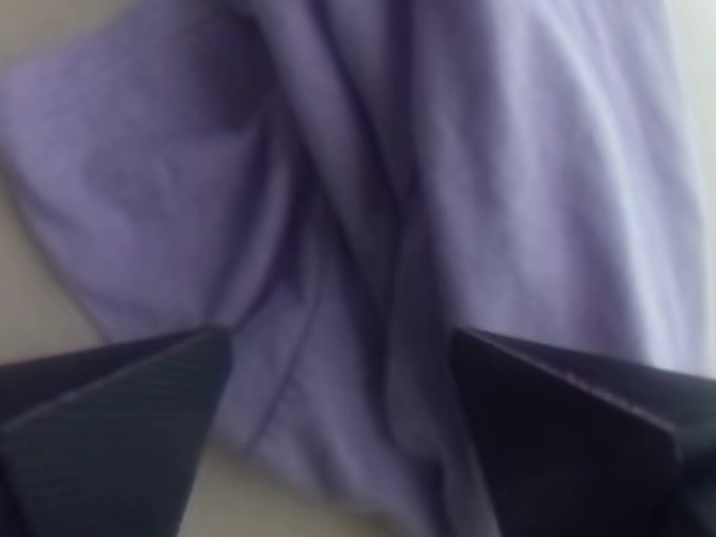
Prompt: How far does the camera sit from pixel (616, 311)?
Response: around 12.4 centimeters

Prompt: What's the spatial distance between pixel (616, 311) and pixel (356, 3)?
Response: around 10.4 centimeters

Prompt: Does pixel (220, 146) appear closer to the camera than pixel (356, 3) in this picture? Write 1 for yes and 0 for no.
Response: 0

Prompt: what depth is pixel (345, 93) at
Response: around 13.4 centimeters

